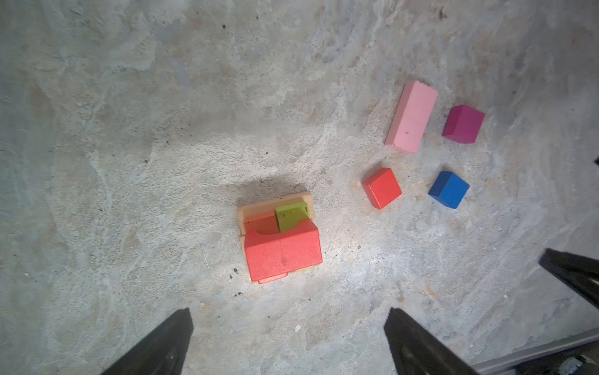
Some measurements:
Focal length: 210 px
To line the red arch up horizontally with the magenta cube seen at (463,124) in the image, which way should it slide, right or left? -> right
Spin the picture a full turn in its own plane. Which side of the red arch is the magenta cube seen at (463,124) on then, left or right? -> right
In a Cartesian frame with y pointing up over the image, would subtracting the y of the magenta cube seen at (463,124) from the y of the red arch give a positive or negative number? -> negative
